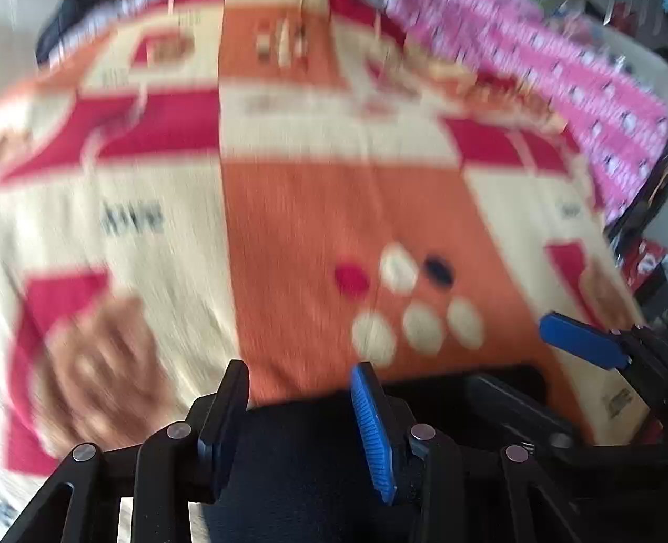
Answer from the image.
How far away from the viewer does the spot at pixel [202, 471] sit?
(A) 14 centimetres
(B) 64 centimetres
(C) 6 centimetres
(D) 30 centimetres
C
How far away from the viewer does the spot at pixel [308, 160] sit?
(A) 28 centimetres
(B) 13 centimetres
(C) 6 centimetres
A
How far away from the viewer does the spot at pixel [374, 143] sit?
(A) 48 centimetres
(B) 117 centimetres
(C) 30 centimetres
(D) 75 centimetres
C
